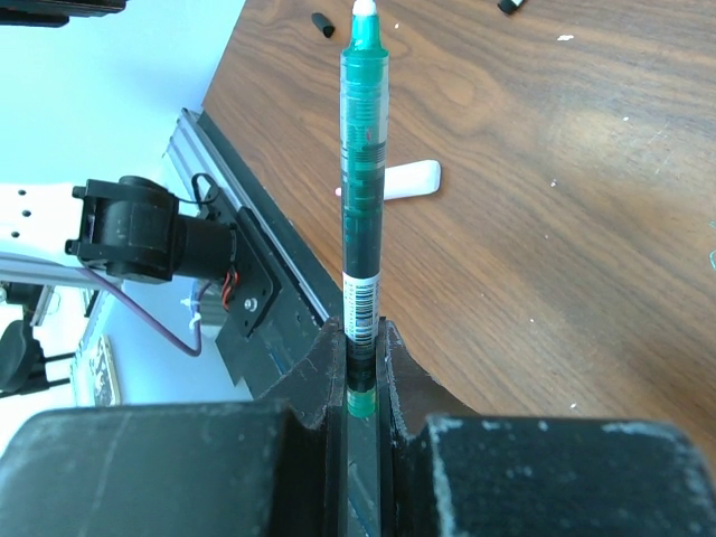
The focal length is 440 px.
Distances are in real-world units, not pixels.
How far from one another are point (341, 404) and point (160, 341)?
0.577 metres

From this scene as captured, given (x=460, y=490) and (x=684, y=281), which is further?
(x=684, y=281)

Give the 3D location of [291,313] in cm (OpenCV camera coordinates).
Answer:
(-6.8, 3.5, 39.9)

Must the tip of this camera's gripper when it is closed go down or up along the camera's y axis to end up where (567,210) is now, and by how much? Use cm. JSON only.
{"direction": "up", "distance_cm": 5.3}

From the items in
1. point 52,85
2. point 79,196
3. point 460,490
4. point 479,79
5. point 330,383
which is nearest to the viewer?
point 460,490

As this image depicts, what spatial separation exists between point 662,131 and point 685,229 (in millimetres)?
51

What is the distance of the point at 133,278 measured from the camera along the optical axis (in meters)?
0.389

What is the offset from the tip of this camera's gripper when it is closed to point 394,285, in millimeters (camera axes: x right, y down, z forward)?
(21, -10, 173)

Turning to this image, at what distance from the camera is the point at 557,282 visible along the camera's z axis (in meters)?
0.241

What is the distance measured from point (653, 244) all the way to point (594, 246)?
0.027m

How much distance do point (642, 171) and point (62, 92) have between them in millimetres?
646

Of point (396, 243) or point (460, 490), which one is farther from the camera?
point (396, 243)

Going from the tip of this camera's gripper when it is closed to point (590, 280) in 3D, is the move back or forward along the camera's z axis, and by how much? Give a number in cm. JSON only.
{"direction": "forward", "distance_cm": 8.0}

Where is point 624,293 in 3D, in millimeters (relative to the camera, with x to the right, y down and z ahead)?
(128, 9, 217)

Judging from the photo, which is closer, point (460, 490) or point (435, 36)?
point (460, 490)

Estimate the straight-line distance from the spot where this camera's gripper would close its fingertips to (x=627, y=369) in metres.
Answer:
0.145

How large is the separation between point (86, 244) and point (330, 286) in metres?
0.200

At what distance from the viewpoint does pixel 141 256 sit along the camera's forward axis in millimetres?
371

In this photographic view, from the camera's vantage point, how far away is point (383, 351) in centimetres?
11.0

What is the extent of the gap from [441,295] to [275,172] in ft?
0.813

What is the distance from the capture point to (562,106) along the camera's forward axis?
0.826 ft

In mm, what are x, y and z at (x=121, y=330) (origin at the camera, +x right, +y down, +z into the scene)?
(-389, 87, 692)

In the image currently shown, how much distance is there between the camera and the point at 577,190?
23.9 cm

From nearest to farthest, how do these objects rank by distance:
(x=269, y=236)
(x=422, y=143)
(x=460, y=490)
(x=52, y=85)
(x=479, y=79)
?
(x=460, y=490) < (x=479, y=79) < (x=422, y=143) < (x=269, y=236) < (x=52, y=85)

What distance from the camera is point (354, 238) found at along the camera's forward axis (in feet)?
0.339

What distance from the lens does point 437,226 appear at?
11.89 inches

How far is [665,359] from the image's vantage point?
0.201 meters
